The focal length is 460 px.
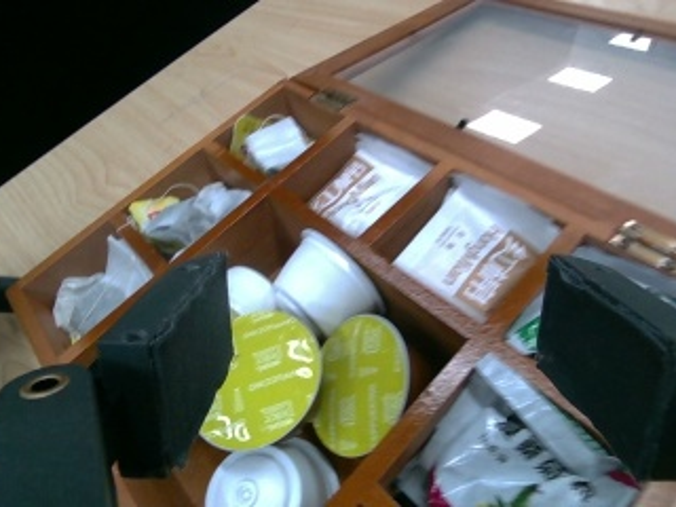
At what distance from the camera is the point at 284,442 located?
182mm

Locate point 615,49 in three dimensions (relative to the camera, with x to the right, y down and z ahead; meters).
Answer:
(0.186, -0.136, 0.300)

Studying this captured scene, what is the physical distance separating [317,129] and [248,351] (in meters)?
0.145

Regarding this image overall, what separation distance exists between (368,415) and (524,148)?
18.9 centimetres

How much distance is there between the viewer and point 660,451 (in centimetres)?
6.6

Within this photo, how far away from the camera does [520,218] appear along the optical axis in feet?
0.626

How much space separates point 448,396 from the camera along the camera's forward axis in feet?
0.498

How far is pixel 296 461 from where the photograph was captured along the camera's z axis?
0.564 feet

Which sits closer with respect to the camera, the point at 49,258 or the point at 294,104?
the point at 49,258

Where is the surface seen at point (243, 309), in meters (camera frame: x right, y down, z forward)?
(-0.040, 0.024, 0.200)

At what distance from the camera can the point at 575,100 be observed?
0.283 metres

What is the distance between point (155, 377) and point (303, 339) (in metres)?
0.107

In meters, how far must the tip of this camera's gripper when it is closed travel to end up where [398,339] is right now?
0.064

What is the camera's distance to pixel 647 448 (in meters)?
0.067

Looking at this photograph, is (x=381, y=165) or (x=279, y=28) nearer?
(x=381, y=165)

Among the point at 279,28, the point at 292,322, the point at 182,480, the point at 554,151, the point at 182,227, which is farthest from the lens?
the point at 279,28

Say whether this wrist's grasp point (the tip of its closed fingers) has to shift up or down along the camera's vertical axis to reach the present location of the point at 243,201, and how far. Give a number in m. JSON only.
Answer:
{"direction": "up", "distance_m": 0.032}

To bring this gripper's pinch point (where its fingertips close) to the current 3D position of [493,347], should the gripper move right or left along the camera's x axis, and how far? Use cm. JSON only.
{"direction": "right", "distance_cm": 4.2}

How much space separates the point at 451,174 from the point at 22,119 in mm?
482

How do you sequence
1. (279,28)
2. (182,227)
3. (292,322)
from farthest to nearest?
(279,28) → (182,227) → (292,322)

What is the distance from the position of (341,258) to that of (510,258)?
70 mm

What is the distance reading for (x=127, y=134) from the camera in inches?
15.03

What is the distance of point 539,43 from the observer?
1.059 feet

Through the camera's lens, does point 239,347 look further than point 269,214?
No

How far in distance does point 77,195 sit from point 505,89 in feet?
1.052

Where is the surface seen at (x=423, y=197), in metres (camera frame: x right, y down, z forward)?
(0.038, -0.025, 0.203)

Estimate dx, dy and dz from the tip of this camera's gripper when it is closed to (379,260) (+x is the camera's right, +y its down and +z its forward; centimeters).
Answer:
(0.6, -0.3, 7.6)
